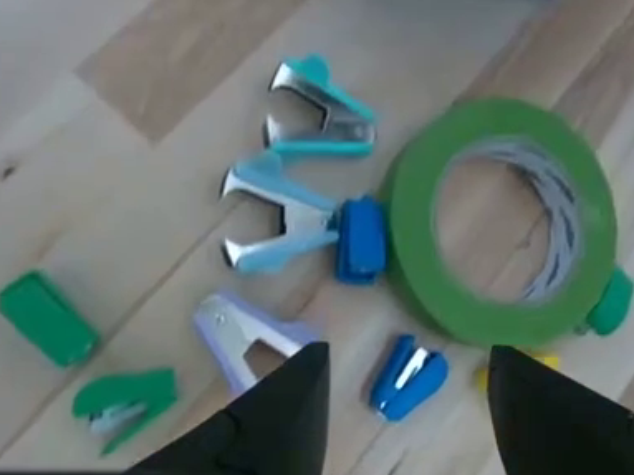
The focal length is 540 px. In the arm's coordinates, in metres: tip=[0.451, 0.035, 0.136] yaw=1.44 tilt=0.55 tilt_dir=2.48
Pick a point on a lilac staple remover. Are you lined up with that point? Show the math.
Lilac staple remover: at (252, 333)
Where the gripper would land: (291, 346)
Gap right in the picture ~ -0.020 m
Gap up in the picture ~ 0.006 m
Picture right, in the arm's axes = (cos(yaw), sin(yaw)) = (cos(1.44), sin(1.44)) = (0.130, 0.991)
Picture up, in the arm's axes = (-sin(yaw), cos(yaw)) = (-0.991, 0.130)
Move = gap right * picture right + gap up * picture up = -0.020 * (0.130, 0.991) + 0.006 * (-0.991, 0.130) = (-0.009, -0.019) m
New position = tip + move = (0.451, 0.035) + (-0.009, -0.019) = (0.442, 0.016) m
Distance to move = sqrt((-0.009)**2 + (-0.019)**2) = 0.021 m
Lined up (within 0.02 m)? 0.021 >= 0.02, so no
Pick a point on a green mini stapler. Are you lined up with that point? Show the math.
Green mini stapler: at (126, 404)
Where the gripper would land: (291, 346)
Gap right in the picture ~ -0.069 m
Gap up in the picture ~ -0.022 m
Picture right, in the arm's axes = (cos(yaw), sin(yaw)) = (cos(1.44), sin(1.44)) = (0.130, 0.991)
Picture up, in the arm's axes = (-sin(yaw), cos(yaw)) = (-0.991, 0.130)
Move = gap right * picture right + gap up * picture up = -0.069 * (0.130, 0.991) + (-0.022) * (-0.991, 0.130) = (0.013, -0.071) m
New position = tip + move = (0.451, 0.035) + (0.013, -0.071) = (0.464, -0.036) m
Distance to move = sqrt(0.013**2 + (-0.071)**2) = 0.072 m
Lined up (within 0.02 m)? 0.072 >= 0.02, so no
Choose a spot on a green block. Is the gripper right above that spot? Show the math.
Green block: at (47, 318)
Where the gripper would land: (291, 346)
Gap right in the picture ~ -0.097 m
Gap up in the picture ~ 0.011 m
Picture right, in the arm's axes = (cos(yaw), sin(yaw)) = (cos(1.44), sin(1.44)) = (0.130, 0.991)
Picture up, in the arm's axes = (-sin(yaw), cos(yaw)) = (-0.991, 0.130)
Move = gap right * picture right + gap up * picture up = -0.097 * (0.130, 0.991) + 0.011 * (-0.991, 0.130) = (-0.024, -0.095) m
New position = tip + move = (0.451, 0.035) + (-0.024, -0.095) = (0.427, -0.060) m
Distance to move = sqrt((-0.024)**2 + (-0.095)**2) = 0.098 m
Lined up (within 0.02 m)? 0.098 >= 0.02, so no
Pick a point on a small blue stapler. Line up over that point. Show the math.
Small blue stapler: at (408, 376)
Where the gripper would land: (291, 346)
Gap right in the picture ~ 0.051 m
Gap up in the picture ~ -0.013 m
Picture right, in the arm's axes = (cos(yaw), sin(yaw)) = (cos(1.44), sin(1.44)) = (0.130, 0.991)
Picture up, in the arm's axes = (-sin(yaw), cos(yaw)) = (-0.991, 0.130)
Move = gap right * picture right + gap up * picture up = 0.051 * (0.130, 0.991) + (-0.013) * (-0.991, 0.130) = (0.020, 0.049) m
New position = tip + move = (0.451, 0.035) + (0.020, 0.049) = (0.471, 0.084) m
Distance to move = sqrt(0.020**2 + 0.049**2) = 0.053 m
Lined up before the move (within 0.02 m)? 0.053 >= 0.02, so no
